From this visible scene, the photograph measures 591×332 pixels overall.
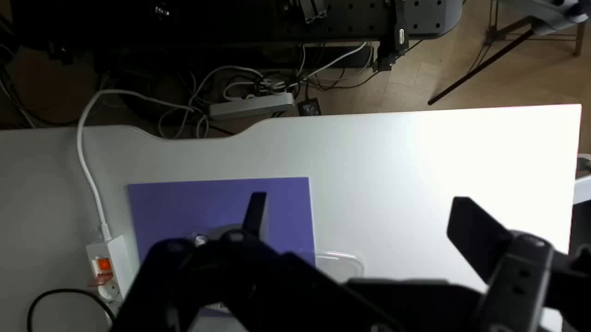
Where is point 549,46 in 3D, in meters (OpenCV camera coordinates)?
(0.975, -0.472, 1.316)

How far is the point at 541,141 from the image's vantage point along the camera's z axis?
519 mm

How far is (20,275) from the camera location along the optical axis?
66.6 centimetres

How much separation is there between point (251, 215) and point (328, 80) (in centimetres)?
131.4

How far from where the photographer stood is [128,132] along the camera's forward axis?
0.588 m

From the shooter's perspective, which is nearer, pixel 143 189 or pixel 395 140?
pixel 395 140

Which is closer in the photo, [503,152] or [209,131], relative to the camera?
[503,152]

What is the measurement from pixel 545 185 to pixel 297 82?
0.927 m

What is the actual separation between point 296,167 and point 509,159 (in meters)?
0.335

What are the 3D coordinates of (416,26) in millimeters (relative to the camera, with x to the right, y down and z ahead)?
(201, -240, 574)

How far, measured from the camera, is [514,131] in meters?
0.521

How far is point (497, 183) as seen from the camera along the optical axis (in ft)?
1.765

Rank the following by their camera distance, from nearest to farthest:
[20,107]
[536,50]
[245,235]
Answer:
[245,235], [536,50], [20,107]

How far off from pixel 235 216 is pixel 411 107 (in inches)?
40.68

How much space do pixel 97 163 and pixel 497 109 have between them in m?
0.673

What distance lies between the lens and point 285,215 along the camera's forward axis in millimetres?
581

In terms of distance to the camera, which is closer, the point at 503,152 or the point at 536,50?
the point at 503,152

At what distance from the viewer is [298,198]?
573mm

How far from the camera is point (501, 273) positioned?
3.62 inches

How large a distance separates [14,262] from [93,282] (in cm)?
19.7

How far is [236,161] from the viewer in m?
0.573

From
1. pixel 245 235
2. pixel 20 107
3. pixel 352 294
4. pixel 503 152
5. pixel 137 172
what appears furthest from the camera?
pixel 20 107

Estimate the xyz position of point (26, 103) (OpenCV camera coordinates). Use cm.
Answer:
(-124.1, -29.5, 155.2)
